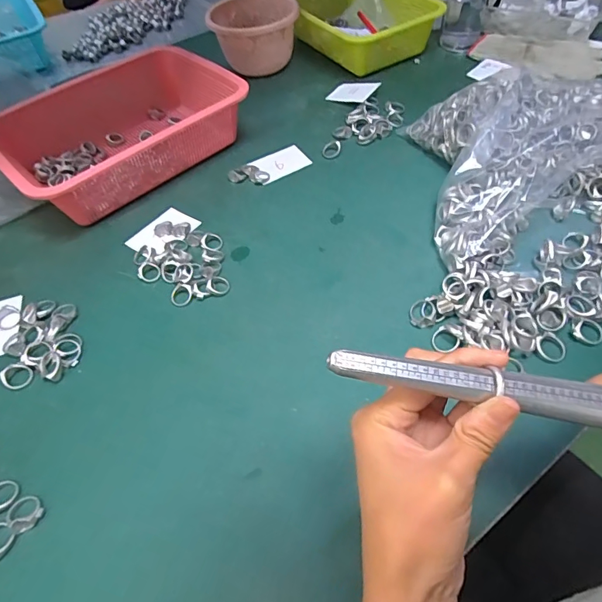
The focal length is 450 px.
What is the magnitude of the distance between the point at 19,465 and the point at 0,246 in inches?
11.59

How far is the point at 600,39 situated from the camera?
713mm

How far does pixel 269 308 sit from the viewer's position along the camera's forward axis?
44.7cm

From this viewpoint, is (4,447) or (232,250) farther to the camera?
(232,250)

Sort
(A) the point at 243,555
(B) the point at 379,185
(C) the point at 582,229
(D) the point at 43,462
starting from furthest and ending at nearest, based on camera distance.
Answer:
(B) the point at 379,185 → (C) the point at 582,229 → (D) the point at 43,462 → (A) the point at 243,555

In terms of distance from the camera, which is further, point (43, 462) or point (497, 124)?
point (497, 124)

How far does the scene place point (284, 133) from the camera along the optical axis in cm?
63.7

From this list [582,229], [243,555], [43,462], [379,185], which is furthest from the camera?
[379,185]

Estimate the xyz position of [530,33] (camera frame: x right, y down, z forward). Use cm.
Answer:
(39.3, -45.7, 73.6)

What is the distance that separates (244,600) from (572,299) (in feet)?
1.21

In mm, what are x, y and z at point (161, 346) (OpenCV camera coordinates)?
(-135, 43, 436)

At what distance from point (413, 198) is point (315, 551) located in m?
0.39

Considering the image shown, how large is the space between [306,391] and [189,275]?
18.7 centimetres

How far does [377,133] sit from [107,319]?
41.7cm

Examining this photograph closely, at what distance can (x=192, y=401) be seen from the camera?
1.294ft

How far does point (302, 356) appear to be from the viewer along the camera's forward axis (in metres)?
0.41

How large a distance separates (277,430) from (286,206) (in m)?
0.28

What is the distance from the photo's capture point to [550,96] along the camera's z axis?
55.6 cm

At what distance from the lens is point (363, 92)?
0.67 meters

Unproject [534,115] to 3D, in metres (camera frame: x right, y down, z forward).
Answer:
(0.288, -0.229, 0.535)

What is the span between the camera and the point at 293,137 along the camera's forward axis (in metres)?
0.63

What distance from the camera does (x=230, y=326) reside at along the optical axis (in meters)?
0.44

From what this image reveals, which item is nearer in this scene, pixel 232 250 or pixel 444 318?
pixel 444 318
